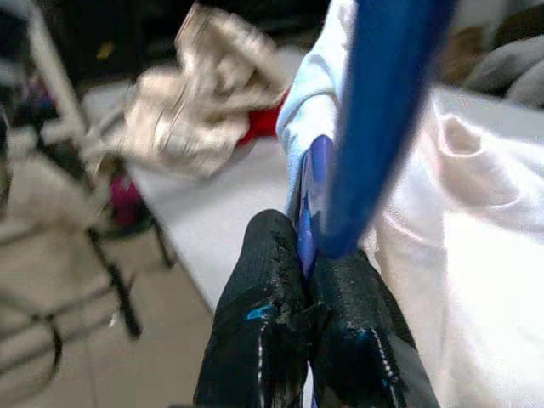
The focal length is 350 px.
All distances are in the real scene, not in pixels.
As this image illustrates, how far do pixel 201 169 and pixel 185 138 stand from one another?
0.055 meters

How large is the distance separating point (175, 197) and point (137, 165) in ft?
0.414

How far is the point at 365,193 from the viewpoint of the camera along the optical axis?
6.8 centimetres

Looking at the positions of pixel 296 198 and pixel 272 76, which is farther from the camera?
pixel 272 76

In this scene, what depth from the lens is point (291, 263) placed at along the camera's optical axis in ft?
0.226

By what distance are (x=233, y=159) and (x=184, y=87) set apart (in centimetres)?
14.5

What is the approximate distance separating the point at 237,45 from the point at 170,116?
6.66 inches

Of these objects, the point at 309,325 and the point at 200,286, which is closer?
the point at 309,325

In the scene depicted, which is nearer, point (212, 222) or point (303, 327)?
point (303, 327)

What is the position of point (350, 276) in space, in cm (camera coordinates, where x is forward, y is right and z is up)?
(6.5, 1.5, -1.4)

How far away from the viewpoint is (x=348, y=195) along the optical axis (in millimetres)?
68

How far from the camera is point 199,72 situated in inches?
23.04

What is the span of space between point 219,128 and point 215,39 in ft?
0.521

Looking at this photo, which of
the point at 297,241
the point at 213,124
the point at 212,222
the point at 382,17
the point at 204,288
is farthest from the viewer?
the point at 213,124

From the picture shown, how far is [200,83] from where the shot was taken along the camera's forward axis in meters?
0.581

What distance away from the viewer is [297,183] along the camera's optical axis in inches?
3.72

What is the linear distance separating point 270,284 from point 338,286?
0.012 metres

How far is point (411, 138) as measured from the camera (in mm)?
62

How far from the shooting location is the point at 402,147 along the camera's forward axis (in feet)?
0.204

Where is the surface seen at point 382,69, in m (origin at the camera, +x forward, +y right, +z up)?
(0.049, 0.016, 0.019)

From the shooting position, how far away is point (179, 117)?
0.562 meters

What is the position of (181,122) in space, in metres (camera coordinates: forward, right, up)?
(0.561, -0.147, 0.127)

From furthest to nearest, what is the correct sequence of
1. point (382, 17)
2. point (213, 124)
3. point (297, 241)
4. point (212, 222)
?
1. point (213, 124)
2. point (212, 222)
3. point (297, 241)
4. point (382, 17)
